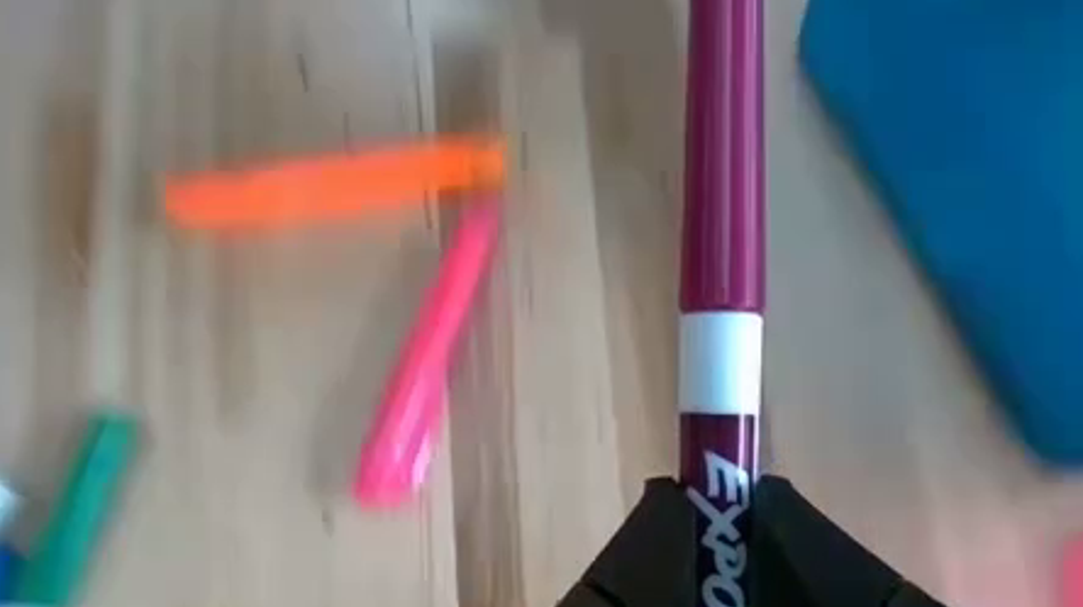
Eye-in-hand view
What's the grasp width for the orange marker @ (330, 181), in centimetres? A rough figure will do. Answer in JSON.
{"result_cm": 2}
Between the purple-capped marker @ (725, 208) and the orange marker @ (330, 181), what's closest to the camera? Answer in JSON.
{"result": "purple-capped marker"}
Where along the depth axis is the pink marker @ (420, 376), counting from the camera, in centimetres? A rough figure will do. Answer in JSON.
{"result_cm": 20}
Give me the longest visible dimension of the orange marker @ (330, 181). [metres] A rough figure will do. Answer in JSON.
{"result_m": 0.09}
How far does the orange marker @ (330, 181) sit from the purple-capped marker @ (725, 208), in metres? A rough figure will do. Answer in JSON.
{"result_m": 0.15}
